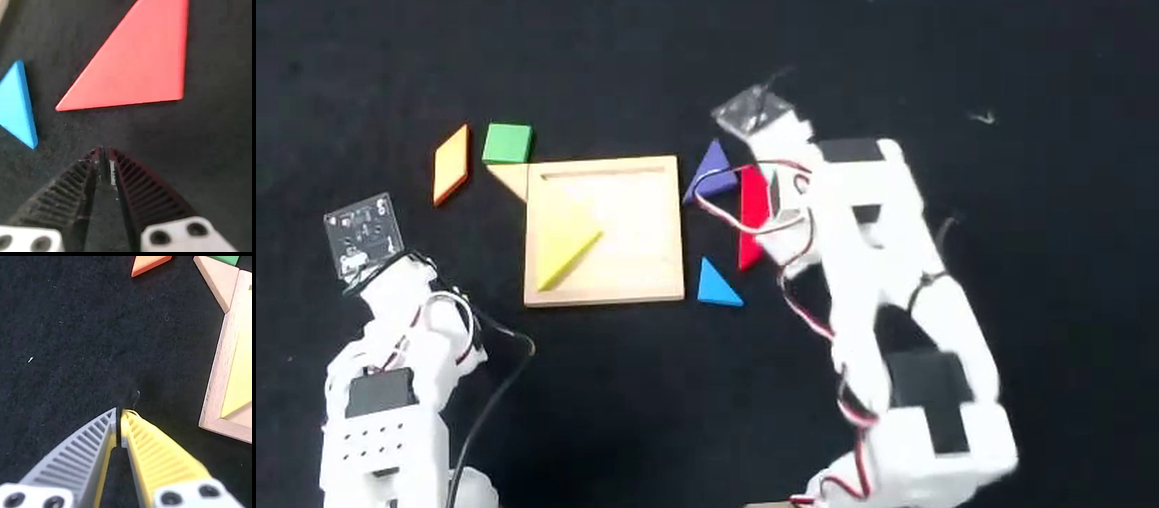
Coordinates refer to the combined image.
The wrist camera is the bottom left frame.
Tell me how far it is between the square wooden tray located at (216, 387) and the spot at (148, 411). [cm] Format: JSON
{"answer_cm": 5.0}
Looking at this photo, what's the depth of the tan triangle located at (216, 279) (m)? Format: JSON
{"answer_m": 0.174}
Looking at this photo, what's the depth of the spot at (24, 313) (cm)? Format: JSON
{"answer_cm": 16.1}
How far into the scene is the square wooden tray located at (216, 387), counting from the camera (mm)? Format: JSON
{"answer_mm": 161}
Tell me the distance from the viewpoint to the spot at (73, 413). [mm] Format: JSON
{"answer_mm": 153}
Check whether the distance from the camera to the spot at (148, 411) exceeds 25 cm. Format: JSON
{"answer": false}
